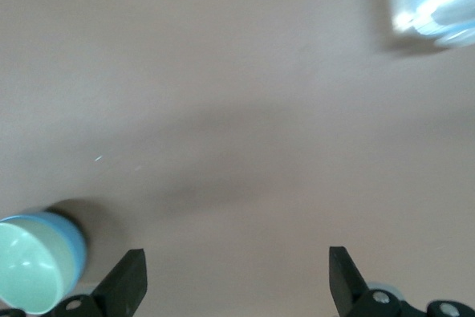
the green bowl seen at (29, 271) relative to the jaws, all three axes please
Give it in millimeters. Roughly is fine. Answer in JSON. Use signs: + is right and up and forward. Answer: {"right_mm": -284, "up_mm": -137, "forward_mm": 222}
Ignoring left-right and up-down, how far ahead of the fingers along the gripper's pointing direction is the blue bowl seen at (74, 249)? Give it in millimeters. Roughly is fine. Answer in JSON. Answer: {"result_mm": 230}
